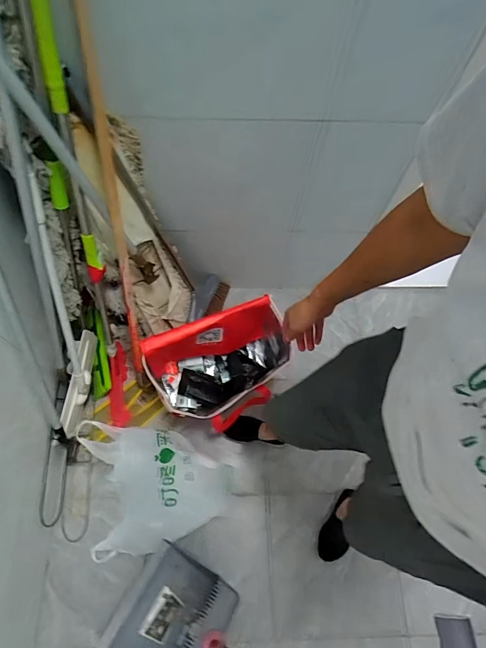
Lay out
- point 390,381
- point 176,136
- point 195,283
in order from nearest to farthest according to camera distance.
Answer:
point 390,381 < point 176,136 < point 195,283

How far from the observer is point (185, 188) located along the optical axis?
1195 millimetres

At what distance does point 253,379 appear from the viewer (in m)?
1.36

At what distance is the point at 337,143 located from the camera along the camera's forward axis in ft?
3.39

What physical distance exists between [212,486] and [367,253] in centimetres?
91.0

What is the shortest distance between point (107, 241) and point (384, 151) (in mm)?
803

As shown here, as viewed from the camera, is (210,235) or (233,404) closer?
(233,404)

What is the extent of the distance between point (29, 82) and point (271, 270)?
3.325ft

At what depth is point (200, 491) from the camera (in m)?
1.13

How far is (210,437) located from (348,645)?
724mm

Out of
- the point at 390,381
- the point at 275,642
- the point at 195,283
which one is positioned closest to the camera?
the point at 390,381

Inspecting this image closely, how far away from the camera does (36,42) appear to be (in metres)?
0.64

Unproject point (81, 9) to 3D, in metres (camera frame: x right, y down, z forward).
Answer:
(-0.280, -0.540, 0.671)

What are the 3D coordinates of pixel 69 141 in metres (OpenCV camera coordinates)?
(-0.343, -0.358, 0.756)

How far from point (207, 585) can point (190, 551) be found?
0.14 metres

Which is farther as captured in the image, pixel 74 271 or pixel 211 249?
pixel 211 249

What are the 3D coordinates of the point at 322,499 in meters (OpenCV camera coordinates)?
(0.263, 0.587, 1.258)

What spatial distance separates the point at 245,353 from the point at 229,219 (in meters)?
0.48

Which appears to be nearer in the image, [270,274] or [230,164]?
[230,164]

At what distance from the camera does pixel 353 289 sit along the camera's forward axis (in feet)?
1.89

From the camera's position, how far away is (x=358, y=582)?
1.14m

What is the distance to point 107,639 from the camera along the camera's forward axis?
0.86 meters

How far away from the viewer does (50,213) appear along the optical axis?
0.88m
